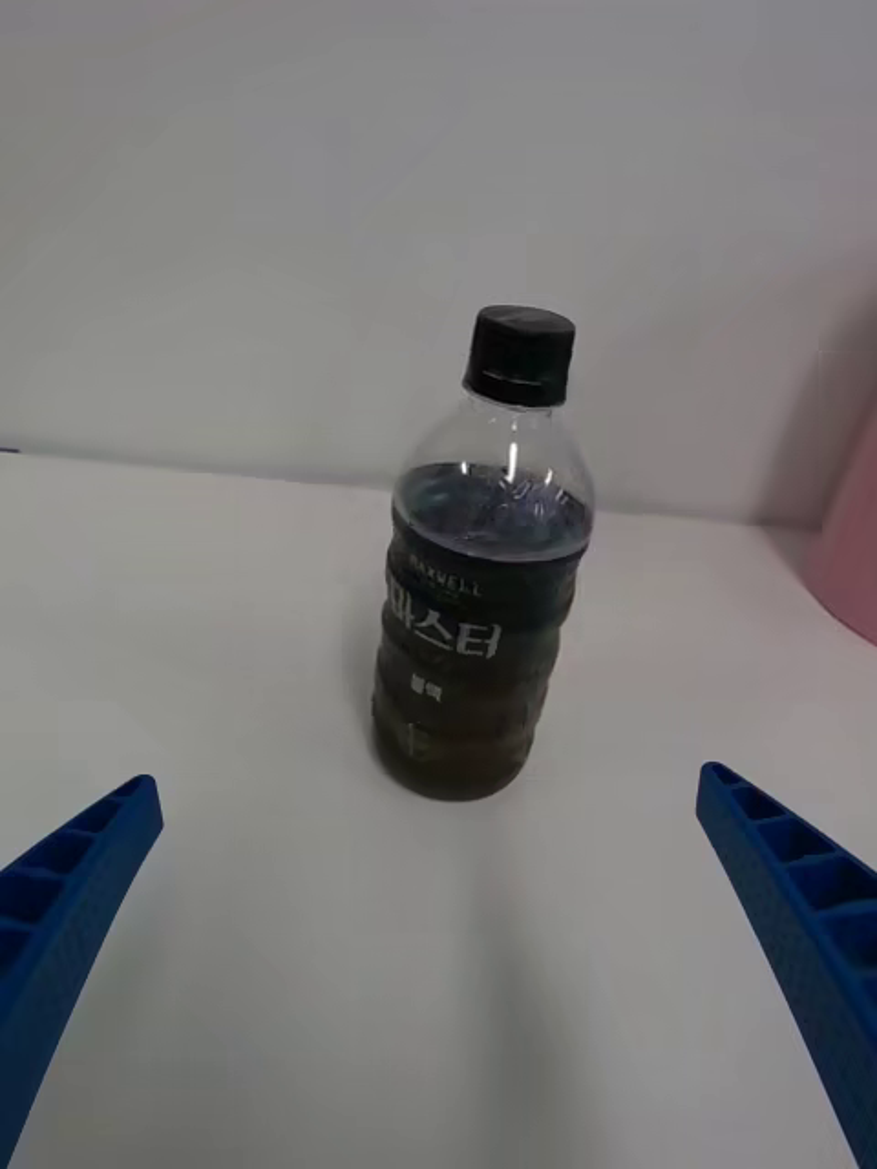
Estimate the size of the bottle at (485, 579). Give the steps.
Physical size ≈ 18.1 cm
Opposite edges: (464, 798), (513, 306)
Apparent size = √((513 - 464)² + (798 - 306)²) = 494 px
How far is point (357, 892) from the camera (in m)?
0.246
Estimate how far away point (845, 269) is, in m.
0.433
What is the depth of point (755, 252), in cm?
42.8
